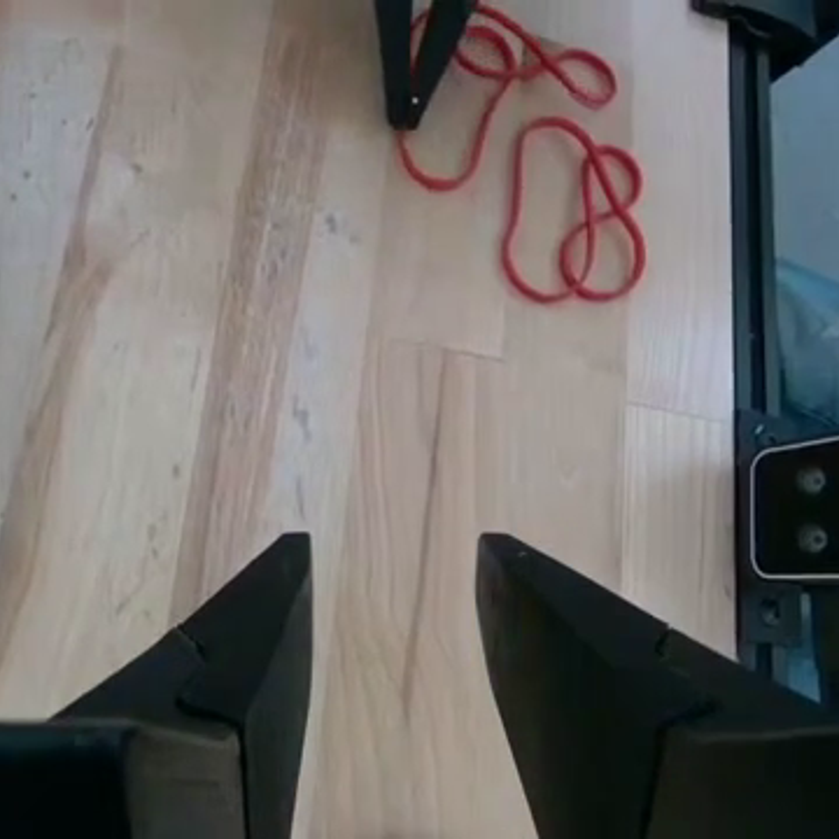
The up/down move of the end effector in its own frame that lines it up with the black frame rail @ (749,280) is 11 mm up.
Depth-wise, along the approach, the black frame rail @ (749,280) lies in front of the fingers by 188 mm.
In the photo, the black frame rail @ (749,280) is found to the right of the gripper.
